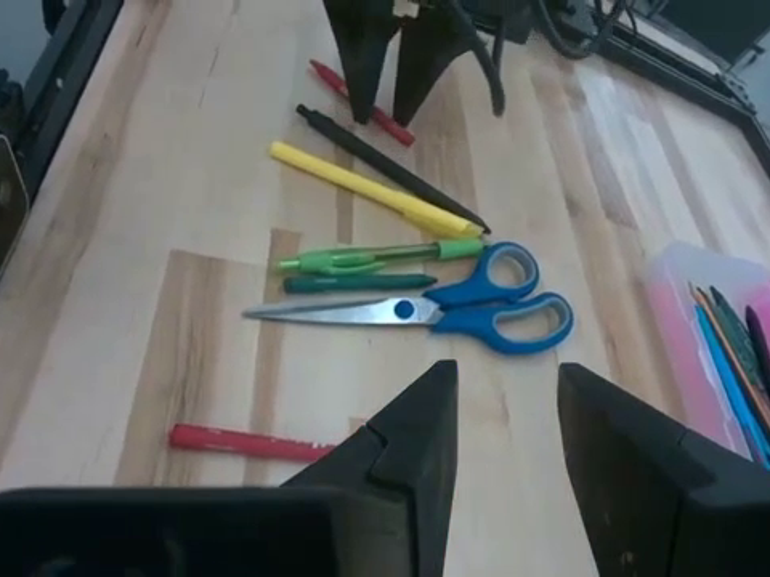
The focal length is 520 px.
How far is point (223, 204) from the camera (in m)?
0.267
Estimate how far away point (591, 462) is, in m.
0.086
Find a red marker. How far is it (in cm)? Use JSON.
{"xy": [324, 72], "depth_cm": 35.5}
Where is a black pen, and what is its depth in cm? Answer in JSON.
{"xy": [767, 369], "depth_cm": 40.1}
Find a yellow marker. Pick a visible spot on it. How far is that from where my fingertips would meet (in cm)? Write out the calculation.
Where the fingertips would meet: pixel (510, 379), depth ≈ 10.9 cm
Yellow marker: pixel (421, 213), depth ≈ 32.3 cm
Ahead = object depth - fingertip depth = 32.3 - 10.9 = 21.4 cm
Right of the fingertips ≈ -3.4 cm
Down from the fingertips ≈ -6.6 cm
Distance = √(ahead² + right² + down²) = √(21.4² + (-3.4)² + (-6.6)²) = 22.7 cm
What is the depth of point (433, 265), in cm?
31.6
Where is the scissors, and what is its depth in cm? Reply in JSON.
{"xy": [464, 306], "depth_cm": 30.3}
